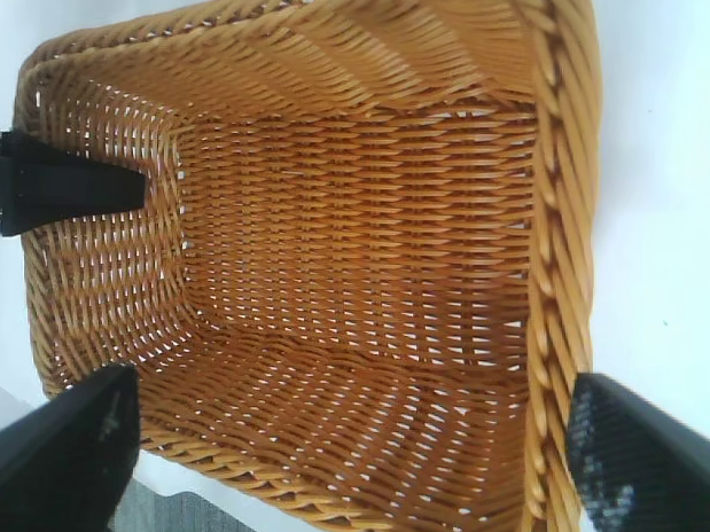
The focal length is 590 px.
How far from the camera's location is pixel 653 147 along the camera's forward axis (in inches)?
9.51

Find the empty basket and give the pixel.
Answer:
[559,223]

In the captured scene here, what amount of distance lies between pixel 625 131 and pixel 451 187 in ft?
0.26

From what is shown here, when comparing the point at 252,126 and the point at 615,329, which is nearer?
the point at 615,329

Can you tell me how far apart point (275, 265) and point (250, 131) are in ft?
0.28

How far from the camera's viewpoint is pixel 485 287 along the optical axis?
11.18 inches

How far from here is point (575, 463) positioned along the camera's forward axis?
0.392 feet

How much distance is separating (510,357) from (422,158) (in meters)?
0.11

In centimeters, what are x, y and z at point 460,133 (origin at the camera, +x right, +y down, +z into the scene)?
(5.1, -6.4, 28.4)

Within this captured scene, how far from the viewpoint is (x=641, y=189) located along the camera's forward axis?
24.5 cm

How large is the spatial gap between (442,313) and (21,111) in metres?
0.24

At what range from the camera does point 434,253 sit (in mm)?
298

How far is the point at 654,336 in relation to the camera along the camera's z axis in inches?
9.73

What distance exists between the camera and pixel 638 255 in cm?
24.8

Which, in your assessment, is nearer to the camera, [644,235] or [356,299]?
[644,235]

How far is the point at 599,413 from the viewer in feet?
0.36

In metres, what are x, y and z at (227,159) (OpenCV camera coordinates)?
(-0.081, -0.067, 0.373)
